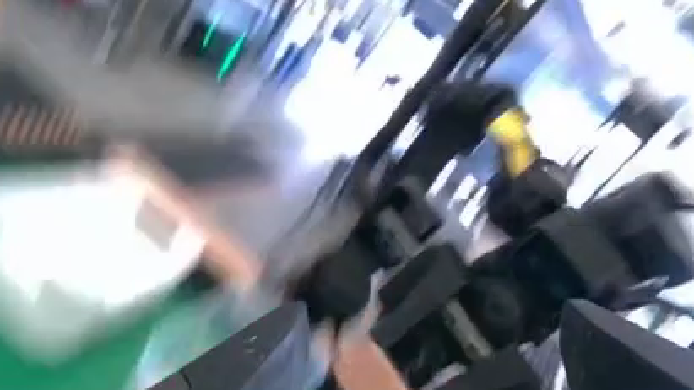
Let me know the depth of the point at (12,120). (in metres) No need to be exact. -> 2.3
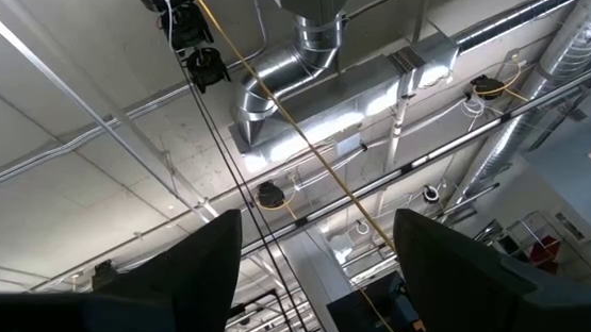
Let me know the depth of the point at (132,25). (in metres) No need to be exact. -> 1.7
